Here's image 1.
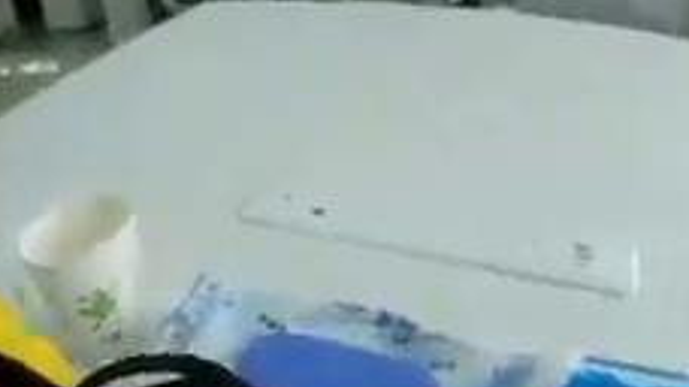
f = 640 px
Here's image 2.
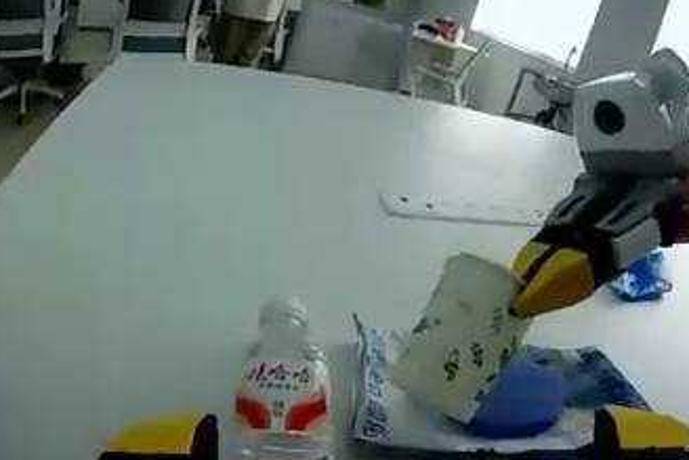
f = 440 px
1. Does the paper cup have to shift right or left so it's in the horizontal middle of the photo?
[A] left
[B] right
A
